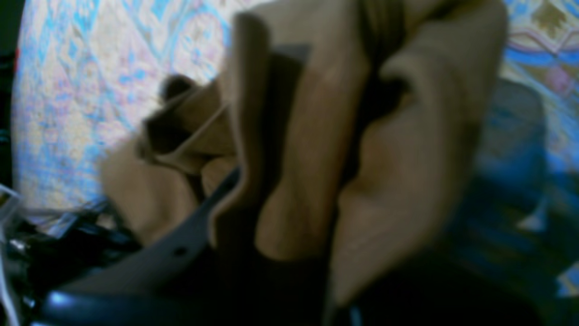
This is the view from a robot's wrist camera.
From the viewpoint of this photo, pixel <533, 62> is 4.8 inches away.
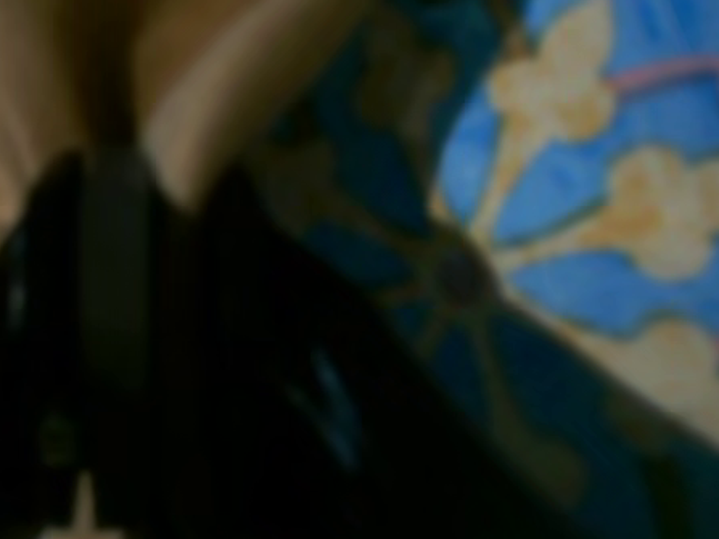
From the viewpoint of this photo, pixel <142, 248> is 3.6 inches away.
